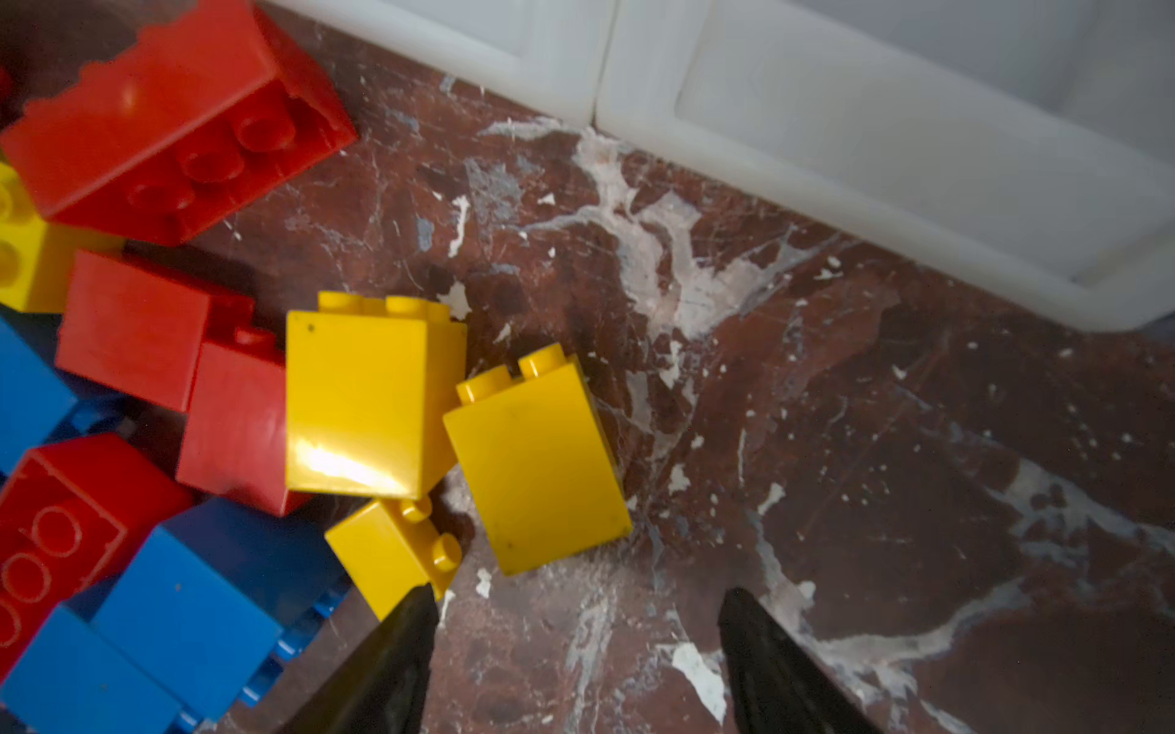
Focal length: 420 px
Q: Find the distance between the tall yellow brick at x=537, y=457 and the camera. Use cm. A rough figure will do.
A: about 9 cm
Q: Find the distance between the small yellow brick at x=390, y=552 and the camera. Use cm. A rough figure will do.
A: about 11 cm
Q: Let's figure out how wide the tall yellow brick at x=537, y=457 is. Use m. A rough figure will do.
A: about 0.03 m
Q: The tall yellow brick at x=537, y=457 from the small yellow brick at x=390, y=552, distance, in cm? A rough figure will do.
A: about 5 cm
